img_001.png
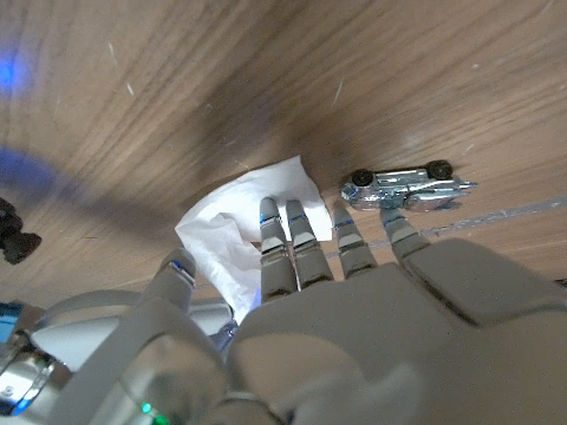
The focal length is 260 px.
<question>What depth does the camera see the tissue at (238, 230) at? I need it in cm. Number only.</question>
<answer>19.7</answer>
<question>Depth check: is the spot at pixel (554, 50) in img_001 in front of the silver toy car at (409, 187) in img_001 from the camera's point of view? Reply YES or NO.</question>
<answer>YES</answer>
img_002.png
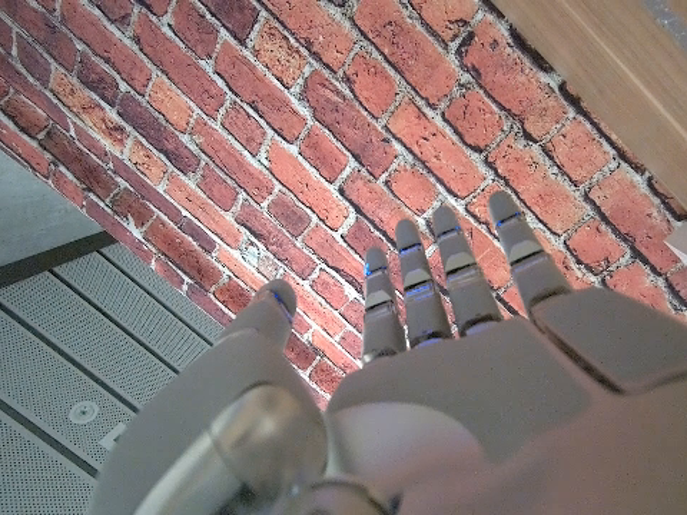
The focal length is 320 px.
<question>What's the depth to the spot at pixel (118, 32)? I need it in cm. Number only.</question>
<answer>63.1</answer>
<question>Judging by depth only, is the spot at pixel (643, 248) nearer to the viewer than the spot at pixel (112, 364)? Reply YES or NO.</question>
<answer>YES</answer>
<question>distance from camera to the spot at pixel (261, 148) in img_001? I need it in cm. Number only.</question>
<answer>15.5</answer>
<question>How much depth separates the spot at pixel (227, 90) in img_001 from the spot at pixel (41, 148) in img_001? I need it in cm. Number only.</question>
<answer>3.2</answer>
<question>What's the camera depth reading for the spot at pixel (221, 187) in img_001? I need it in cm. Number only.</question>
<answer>17.8</answer>
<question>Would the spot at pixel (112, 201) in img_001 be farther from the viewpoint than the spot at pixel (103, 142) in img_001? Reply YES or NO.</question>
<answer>YES</answer>
